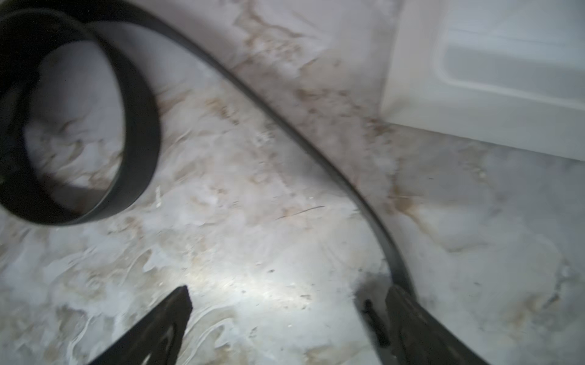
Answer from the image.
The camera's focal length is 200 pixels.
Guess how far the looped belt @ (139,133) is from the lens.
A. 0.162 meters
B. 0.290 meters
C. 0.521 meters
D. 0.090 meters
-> A
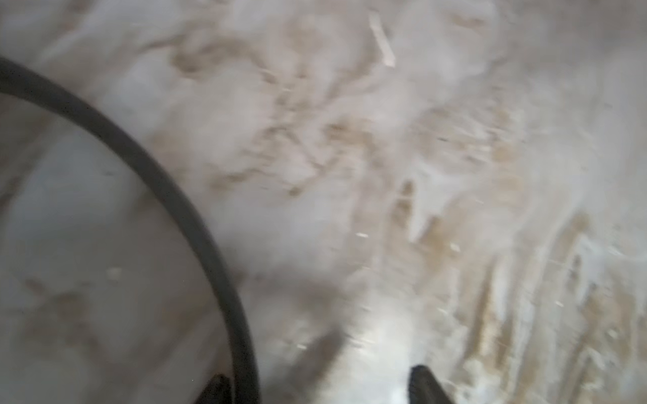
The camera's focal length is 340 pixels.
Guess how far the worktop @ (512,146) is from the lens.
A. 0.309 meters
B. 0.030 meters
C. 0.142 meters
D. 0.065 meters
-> C
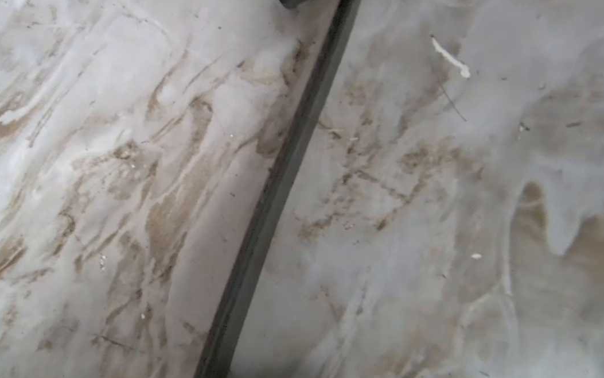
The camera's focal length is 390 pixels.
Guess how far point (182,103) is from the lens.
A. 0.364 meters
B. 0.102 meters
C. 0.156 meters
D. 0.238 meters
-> C
